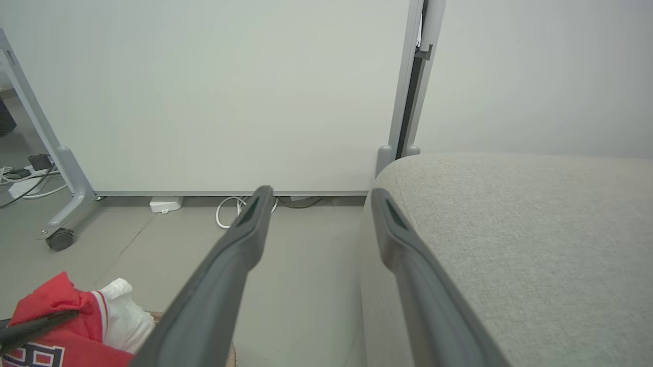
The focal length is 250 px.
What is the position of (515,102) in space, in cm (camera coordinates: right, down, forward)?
(50.0, -20.8, 63.3)

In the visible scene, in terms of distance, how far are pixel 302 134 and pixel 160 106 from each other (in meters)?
0.375

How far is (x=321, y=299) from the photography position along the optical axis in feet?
1.882

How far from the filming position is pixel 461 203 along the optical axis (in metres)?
0.304

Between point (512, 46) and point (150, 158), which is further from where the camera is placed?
point (150, 158)

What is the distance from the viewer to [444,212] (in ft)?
0.974

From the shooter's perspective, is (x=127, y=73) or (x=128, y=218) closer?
(x=127, y=73)

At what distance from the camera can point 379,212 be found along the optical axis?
0.090 m

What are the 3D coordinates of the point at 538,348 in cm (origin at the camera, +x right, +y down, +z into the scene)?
(15.2, 11.8, 16.6)

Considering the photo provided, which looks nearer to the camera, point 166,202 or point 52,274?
point 52,274

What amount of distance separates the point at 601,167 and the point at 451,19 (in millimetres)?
406

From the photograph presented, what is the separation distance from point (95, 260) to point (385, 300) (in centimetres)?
78.6

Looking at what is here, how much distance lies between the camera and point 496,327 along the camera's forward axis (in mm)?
185

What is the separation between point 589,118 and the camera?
0.649 m

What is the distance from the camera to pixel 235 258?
0.074 m

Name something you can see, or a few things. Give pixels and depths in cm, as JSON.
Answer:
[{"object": "pale wall", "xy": [229, 102], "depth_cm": 63.7}, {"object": "caster wheel", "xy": [58, 238], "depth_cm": 66.4}]

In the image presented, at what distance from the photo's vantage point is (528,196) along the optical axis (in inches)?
11.85

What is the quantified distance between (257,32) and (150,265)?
643 millimetres
